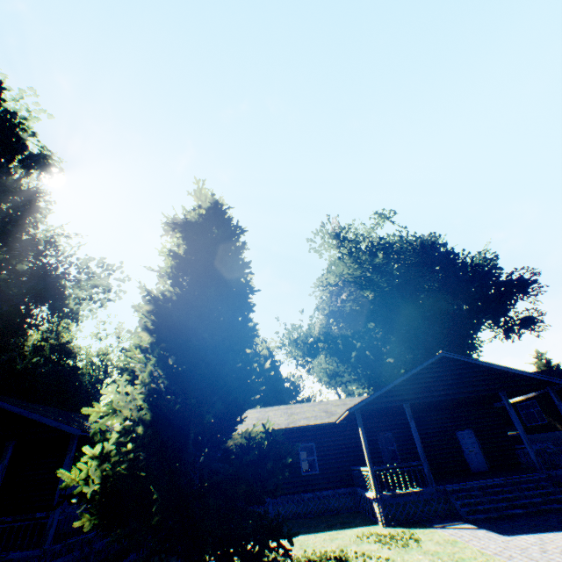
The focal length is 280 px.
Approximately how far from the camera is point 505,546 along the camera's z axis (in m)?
7.91

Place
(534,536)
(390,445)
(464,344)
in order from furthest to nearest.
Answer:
(464,344) > (390,445) > (534,536)

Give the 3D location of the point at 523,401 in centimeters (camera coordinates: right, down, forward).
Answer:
(2550, 1268, 2952)

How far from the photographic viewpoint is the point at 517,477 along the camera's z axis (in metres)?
12.3

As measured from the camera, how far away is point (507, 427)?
148ft

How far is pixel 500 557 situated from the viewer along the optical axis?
7.25 m

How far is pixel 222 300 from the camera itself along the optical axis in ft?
34.2

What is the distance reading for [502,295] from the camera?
3519cm

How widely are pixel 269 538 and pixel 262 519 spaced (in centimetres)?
159

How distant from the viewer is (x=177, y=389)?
8344 millimetres

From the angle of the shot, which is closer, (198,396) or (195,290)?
(198,396)

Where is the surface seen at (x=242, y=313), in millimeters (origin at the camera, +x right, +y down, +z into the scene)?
(-1302, 1122, 9578)

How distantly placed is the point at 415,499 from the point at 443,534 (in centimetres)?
248

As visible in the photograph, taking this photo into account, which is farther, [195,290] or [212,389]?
[195,290]

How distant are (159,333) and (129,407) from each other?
225 cm

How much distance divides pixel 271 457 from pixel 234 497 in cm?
148

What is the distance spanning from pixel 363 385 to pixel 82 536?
26.9 metres

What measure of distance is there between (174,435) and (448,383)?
45.4 ft

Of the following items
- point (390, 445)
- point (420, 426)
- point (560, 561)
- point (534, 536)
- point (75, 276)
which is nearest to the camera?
point (560, 561)

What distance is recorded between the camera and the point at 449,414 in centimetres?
1828

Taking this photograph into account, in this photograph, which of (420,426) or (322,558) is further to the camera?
(420,426)

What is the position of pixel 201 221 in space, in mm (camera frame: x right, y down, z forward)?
(-3252, -2426, 11500)

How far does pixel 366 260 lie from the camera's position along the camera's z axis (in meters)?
32.8
